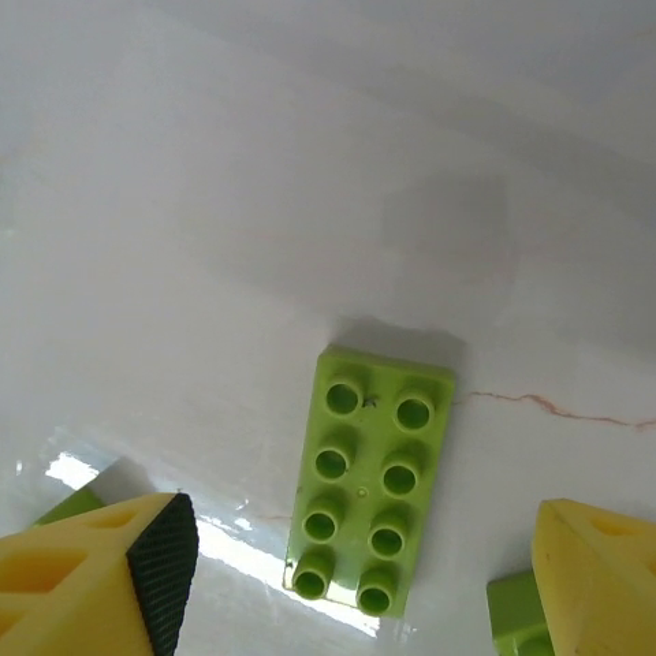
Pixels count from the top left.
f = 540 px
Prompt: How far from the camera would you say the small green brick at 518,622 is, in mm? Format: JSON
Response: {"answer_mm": 122}

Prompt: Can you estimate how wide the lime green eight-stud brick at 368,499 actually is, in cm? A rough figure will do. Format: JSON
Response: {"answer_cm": 3}

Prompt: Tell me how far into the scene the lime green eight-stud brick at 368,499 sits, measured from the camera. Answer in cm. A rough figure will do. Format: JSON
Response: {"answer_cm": 13}

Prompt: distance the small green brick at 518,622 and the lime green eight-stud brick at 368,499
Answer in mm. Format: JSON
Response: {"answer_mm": 44}

